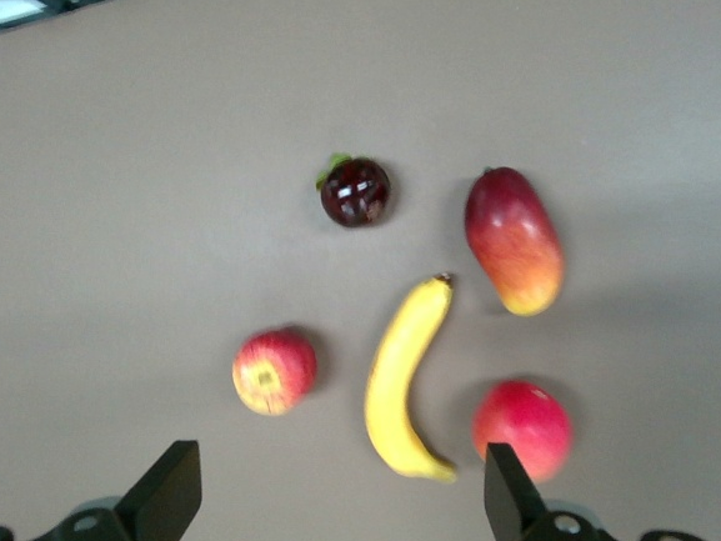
i need the depth for the spot at pixel 294,367
Give it in centimetres. -> 41.2
Estimate the distance that separates the spot at pixel 367,402 and the spot at pixel 294,367. Give it in centimetres. -> 7.4
Which is closer: the spot at pixel 98,474, the spot at pixel 590,126? -> spot at pixel 590,126
Quick one: depth of the spot at pixel 461,9? Give it in centimetres. -> 41.9
Is distance camera to the spot at pixel 234,15 smaller than 77 cm? (Y/N) -> Y.
Give me the range from the camera to the spot at pixel 630,128. Give it in centimetres. -> 40.0
What is the distance between the spot at pixel 590,126 and the spot at pixel 98,474, measured point to point? Give it in centimetres. -> 60.6
Taking depth into account, what's the distance between the spot at pixel 461,9 and the spot at pixel 234,15? Give it in centimetres. -> 20.9
